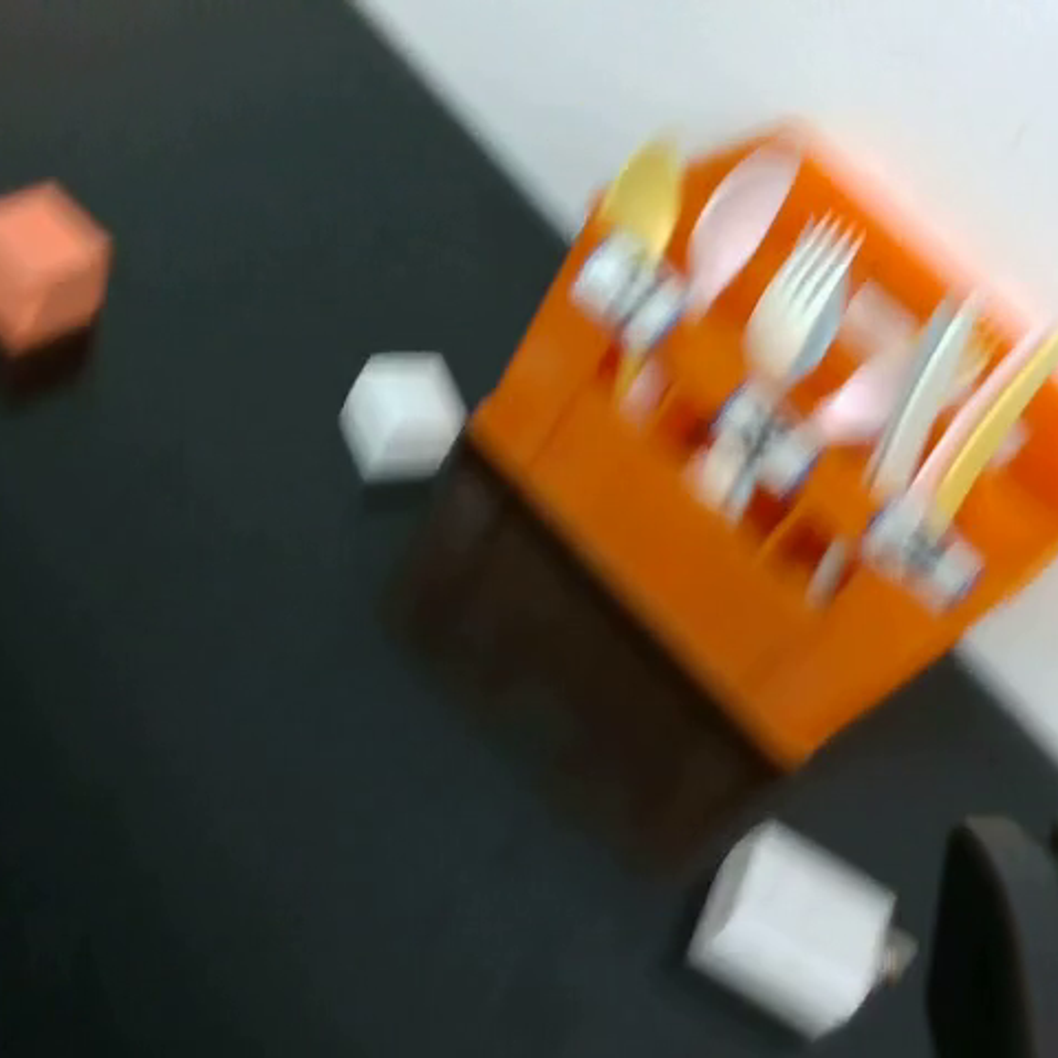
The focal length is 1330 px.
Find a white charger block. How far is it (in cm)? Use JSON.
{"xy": [790, 933], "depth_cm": 45.3}
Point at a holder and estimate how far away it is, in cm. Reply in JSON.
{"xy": [779, 598], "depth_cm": 49.5}
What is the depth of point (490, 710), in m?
0.49
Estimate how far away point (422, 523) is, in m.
0.53
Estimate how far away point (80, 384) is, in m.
0.50
